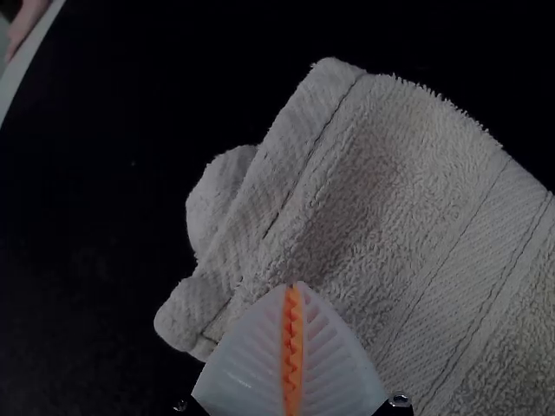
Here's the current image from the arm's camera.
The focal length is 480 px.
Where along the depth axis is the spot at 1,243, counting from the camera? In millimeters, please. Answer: About 354 millimeters.
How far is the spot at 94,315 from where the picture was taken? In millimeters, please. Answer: About 247 millimeters.
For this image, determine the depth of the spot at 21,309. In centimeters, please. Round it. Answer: About 30 centimeters.
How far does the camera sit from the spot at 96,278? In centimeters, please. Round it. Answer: About 26 centimeters.
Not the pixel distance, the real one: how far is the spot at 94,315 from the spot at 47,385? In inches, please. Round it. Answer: About 3 inches.
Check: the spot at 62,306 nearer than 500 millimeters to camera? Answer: Yes.
